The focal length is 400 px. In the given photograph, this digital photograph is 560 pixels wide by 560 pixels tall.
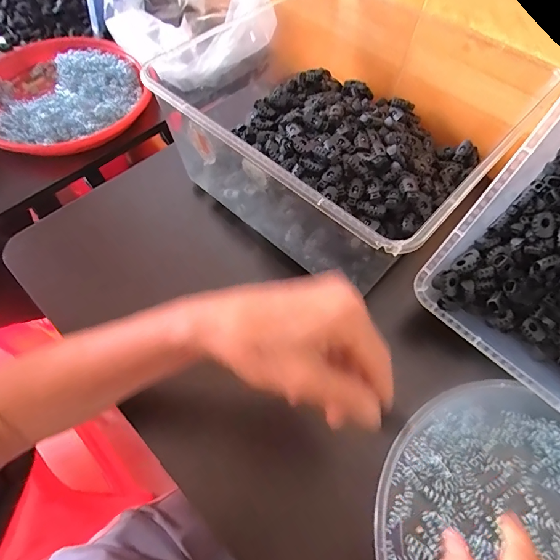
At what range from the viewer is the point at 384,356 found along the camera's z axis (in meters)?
0.230

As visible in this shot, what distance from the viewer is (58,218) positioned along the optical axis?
0.455 m

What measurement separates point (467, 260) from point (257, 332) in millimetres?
242

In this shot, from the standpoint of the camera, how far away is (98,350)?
0.256 m

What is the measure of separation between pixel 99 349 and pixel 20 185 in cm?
33.8

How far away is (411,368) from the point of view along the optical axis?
1.510 feet

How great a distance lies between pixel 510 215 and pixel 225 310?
0.296m

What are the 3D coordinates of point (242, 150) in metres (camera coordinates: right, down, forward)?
(-0.031, -0.105, 0.318)

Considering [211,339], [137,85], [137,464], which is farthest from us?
[137,464]

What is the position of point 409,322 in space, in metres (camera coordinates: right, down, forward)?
(0.145, 0.048, 0.453)

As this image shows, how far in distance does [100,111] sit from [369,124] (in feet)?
1.141

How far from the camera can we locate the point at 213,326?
0.218m

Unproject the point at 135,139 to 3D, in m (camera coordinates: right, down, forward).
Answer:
(-0.200, -0.194, 0.536)

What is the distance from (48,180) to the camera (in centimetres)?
47.7

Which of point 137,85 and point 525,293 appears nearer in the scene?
point 525,293

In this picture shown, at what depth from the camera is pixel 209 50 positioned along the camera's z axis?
0.493 metres

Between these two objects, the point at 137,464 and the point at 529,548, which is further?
the point at 137,464

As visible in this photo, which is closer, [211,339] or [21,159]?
[211,339]

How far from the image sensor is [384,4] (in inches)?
18.73

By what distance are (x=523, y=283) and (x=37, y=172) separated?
550 millimetres

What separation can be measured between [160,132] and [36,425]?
415mm

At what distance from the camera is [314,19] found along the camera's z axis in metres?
0.521

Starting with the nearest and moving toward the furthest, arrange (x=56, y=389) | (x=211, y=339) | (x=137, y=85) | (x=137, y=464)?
(x=211, y=339)
(x=56, y=389)
(x=137, y=85)
(x=137, y=464)
